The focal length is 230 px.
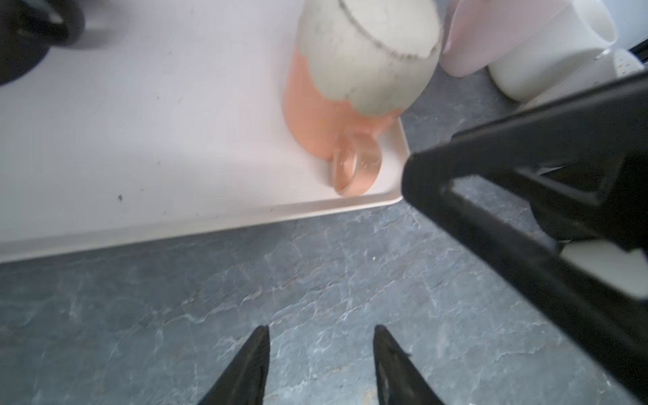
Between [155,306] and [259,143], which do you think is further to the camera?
[259,143]

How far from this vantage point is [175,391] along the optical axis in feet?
0.430

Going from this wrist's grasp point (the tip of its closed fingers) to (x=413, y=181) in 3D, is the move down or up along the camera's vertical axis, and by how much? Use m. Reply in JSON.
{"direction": "up", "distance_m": 0.059}

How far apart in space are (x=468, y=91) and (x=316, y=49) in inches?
10.08

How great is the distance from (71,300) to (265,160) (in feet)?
0.447

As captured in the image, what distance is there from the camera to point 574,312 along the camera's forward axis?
51 mm

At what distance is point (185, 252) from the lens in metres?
0.149

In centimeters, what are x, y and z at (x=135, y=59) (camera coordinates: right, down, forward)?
(-13.5, -10.0, 16.4)

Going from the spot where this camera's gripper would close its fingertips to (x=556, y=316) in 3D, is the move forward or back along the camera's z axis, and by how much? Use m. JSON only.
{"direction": "back", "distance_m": 0.041}

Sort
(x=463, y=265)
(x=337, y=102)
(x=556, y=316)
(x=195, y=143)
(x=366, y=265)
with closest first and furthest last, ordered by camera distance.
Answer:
(x=556, y=316) < (x=337, y=102) < (x=195, y=143) < (x=366, y=265) < (x=463, y=265)

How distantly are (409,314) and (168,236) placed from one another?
189mm

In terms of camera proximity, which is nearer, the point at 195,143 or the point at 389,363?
the point at 389,363

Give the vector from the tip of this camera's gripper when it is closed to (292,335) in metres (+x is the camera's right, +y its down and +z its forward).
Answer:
(-0.019, 0.034, 0.063)

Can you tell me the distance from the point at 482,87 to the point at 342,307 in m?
0.318

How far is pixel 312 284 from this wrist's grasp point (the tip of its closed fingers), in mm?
76

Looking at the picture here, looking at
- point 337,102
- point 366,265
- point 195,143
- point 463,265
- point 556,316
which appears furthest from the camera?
point 463,265

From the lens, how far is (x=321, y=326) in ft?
0.541

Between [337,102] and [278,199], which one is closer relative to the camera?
[337,102]

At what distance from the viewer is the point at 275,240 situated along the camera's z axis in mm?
168

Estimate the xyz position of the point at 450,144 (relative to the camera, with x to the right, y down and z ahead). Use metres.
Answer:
(0.038, -0.017, 0.067)

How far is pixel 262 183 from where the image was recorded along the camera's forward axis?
6.81 inches

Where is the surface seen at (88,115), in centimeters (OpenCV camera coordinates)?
(-15.1, -5.5, 14.7)

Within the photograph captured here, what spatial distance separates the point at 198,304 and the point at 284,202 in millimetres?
85

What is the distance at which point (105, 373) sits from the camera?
0.123 m

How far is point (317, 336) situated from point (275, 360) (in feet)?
0.102

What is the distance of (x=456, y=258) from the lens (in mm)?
219

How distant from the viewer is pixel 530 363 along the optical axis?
21.9cm
